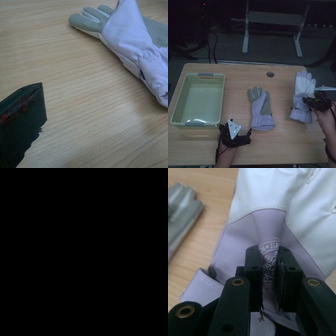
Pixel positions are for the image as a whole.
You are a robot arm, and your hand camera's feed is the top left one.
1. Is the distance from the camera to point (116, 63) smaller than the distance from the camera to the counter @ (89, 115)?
No
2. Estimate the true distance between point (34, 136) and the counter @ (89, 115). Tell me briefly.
Roughly 2.8 in.
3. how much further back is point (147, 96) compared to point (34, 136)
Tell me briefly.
Close to 2.9 in.
